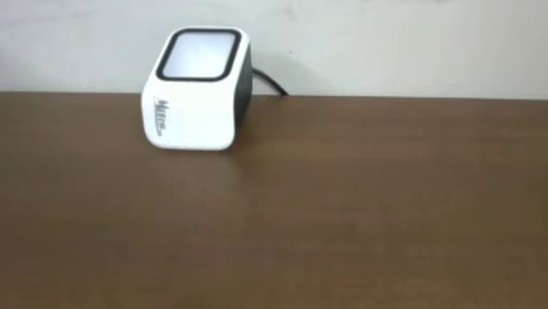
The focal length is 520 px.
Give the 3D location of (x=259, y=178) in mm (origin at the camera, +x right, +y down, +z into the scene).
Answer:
(-11, 22, 474)

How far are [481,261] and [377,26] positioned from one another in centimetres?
32.1

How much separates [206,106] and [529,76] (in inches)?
14.76

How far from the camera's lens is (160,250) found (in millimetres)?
396

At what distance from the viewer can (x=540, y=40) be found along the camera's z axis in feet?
1.828

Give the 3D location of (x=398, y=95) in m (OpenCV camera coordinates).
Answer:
(0.153, -0.072, 0.619)

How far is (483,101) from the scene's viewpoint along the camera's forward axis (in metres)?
0.589

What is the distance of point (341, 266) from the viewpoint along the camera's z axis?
36.3 centimetres

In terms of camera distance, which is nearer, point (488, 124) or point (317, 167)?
point (317, 167)

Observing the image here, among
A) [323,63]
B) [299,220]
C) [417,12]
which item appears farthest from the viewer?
[323,63]

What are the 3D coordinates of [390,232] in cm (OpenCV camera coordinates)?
(9.0, 6.0, 39.1)

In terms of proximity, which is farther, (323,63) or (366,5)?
(323,63)

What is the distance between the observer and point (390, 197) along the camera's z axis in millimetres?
433

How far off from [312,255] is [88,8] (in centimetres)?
42.3

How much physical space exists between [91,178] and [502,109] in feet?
1.436

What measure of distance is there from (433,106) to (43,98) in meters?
0.468

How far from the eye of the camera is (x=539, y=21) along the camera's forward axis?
1.793ft

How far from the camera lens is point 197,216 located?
429 mm

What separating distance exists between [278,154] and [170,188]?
107 millimetres

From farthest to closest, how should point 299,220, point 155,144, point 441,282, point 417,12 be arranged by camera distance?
point 417,12
point 155,144
point 299,220
point 441,282

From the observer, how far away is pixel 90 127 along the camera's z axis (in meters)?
0.593

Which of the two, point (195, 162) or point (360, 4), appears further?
point (360, 4)

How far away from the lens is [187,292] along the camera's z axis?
35.5cm
